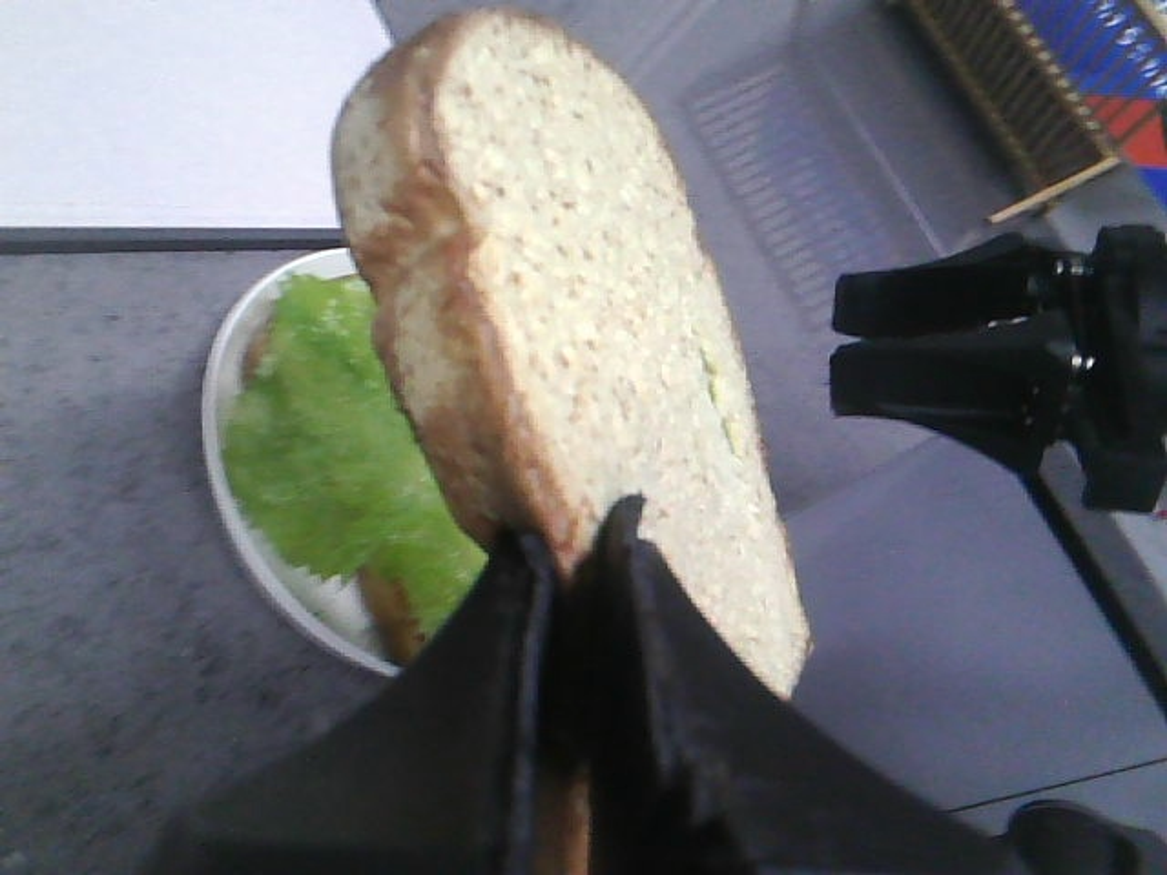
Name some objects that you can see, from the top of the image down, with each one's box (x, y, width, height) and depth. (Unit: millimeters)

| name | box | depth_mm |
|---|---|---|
| white cutting board | [0, 0, 390, 228] | 355 |
| gray plastic basket | [525, 0, 491, 510] | 891 |
| white plate | [202, 250, 196, 426] | 289 |
| green lettuce | [224, 275, 259, 359] | 299 |

